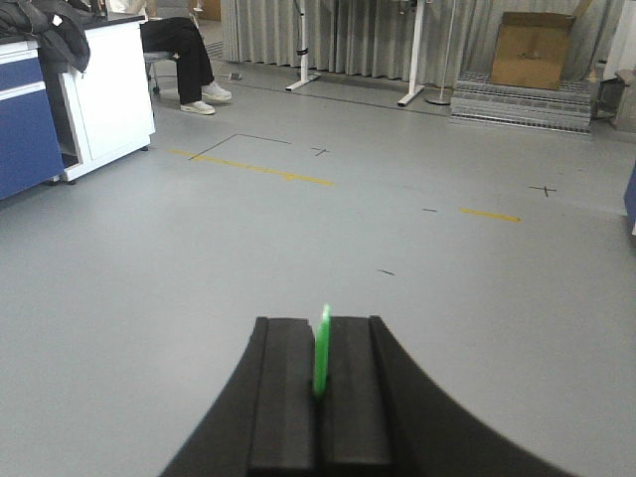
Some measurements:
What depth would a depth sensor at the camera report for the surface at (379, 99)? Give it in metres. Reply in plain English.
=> Its depth is about 4.10 m.
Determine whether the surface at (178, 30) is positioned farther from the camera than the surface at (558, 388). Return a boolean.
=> true
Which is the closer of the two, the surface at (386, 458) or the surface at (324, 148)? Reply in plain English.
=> Closer: the surface at (386, 458)
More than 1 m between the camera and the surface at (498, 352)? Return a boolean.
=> true
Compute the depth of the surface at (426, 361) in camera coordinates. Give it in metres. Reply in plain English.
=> It's about 1.50 m away.
